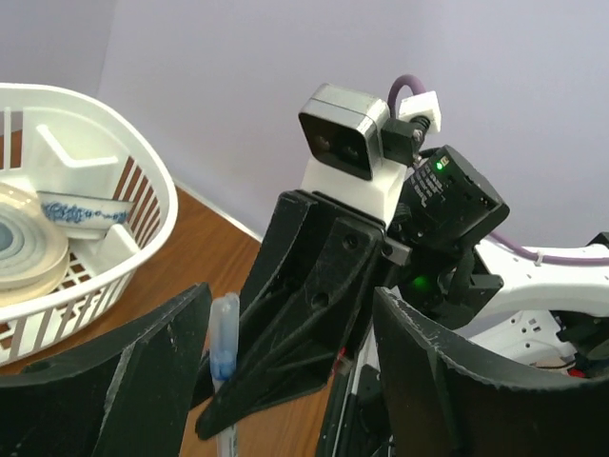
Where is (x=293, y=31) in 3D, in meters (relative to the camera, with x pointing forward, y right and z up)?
(0.621, -0.029, 0.336)

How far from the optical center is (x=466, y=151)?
2.091ft

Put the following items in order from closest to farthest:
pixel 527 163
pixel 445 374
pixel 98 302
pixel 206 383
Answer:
pixel 445 374 → pixel 206 383 → pixel 98 302 → pixel 527 163

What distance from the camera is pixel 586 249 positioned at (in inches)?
15.16

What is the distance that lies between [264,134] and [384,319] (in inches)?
26.01

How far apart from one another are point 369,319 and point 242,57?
0.60 m

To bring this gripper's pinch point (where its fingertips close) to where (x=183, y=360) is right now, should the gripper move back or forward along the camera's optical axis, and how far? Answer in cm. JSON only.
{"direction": "back", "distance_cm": 3.7}

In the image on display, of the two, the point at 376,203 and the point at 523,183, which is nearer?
the point at 376,203

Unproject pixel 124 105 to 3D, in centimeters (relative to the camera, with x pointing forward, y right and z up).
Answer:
(78.9, -40.0, 27.1)

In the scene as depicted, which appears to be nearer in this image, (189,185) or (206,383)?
(206,383)

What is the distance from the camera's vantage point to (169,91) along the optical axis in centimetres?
74.3

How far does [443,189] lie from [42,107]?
58.0 centimetres

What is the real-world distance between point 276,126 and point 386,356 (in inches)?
25.73

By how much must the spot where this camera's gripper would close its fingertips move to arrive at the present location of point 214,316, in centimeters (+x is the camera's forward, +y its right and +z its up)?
(0.4, -3.1, -1.1)

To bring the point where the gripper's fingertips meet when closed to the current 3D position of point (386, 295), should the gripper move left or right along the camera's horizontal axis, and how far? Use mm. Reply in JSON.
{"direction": "right", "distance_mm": 34}

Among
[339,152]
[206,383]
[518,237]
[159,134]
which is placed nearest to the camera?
[206,383]

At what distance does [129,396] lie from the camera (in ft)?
0.26

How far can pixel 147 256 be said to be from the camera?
1.376 feet

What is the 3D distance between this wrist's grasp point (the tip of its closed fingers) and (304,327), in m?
0.04

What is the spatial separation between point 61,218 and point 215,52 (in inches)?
15.77

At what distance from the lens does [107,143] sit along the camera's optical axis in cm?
57.6

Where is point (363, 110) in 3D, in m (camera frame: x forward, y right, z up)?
(0.177, 0.025, 0.058)

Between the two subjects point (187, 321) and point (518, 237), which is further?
point (518, 237)

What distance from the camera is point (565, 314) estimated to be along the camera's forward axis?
43.3 centimetres

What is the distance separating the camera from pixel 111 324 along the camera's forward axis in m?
0.51

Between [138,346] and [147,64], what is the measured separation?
30.99 inches

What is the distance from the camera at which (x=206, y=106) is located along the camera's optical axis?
28.98 inches
